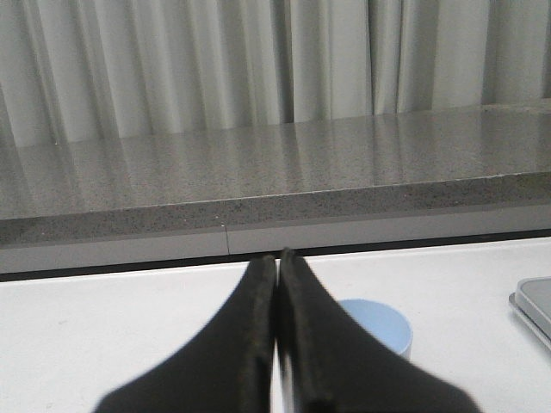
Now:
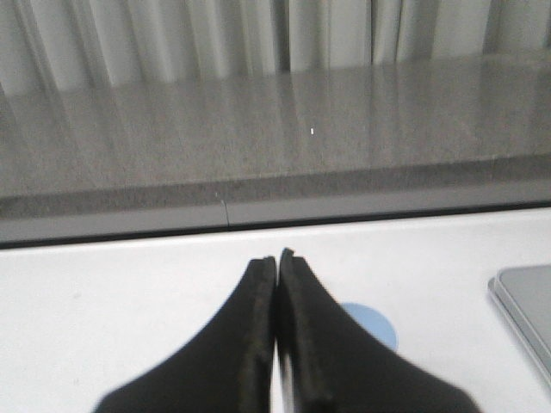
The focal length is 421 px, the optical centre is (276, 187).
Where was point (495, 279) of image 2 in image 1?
[516, 292]
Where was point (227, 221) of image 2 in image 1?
[228, 249]
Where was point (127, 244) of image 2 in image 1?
[122, 273]
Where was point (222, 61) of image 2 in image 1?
[228, 112]
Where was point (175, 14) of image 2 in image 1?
[184, 69]
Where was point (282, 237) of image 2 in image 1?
hidden
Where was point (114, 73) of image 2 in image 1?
[122, 124]
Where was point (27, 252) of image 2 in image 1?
[16, 281]
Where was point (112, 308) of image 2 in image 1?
[99, 332]
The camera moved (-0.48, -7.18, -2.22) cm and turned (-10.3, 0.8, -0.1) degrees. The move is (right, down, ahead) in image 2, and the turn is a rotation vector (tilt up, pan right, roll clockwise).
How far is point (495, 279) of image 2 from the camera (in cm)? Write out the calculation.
In image 1: (516, 292)
Lens distortion: small
Corrected for the turn = (516, 292) rotated by (10.3, -0.8, 0.1) degrees = (502, 214)
Shift in y = 214 − 279 = -65 px
Pixels from centre = 214 − 187 = 27 px
Depth = (focal length × move down − pixels from centre × move ahead) ÷ shift = (421 × (-7.18) − 27 × (-2.22)) ÷ (-65) = (-3022.78 − (-59.94)) ÷ (-65) = -2962.84 ÷ (-65) = 45.6 cm
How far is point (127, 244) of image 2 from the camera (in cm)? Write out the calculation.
In image 1: (122, 273)
Lens distortion: small
Corrected for the turn = (122, 273) rotated by (10.3, -0.8, 0.1) degrees = (118, 196)
Shift in y = 196 − 244 = -48 px
Pixels from centre = 196 − 187 = 9 px
Depth = (focal length × move down − pixels from centre × move ahead) ÷ shift = (421 × (-7.18) − 9 × (-2.22)) ÷ (-48) = (-3022.78 − (-19.98)) ÷ (-48) = -3002.8 ÷ (-48) = 62.6 cm
